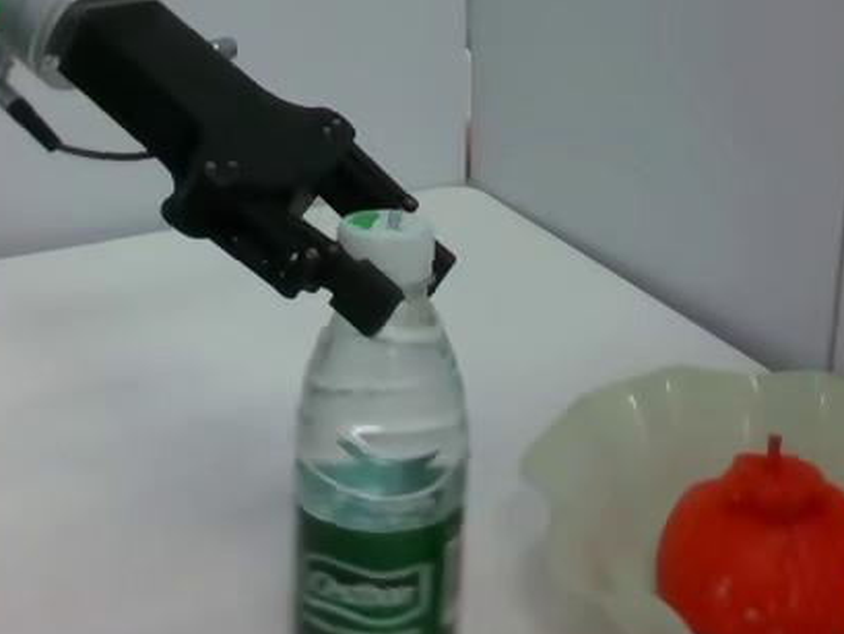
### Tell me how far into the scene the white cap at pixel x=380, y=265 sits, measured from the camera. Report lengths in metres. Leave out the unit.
0.440

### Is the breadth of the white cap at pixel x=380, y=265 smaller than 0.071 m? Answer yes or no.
Yes

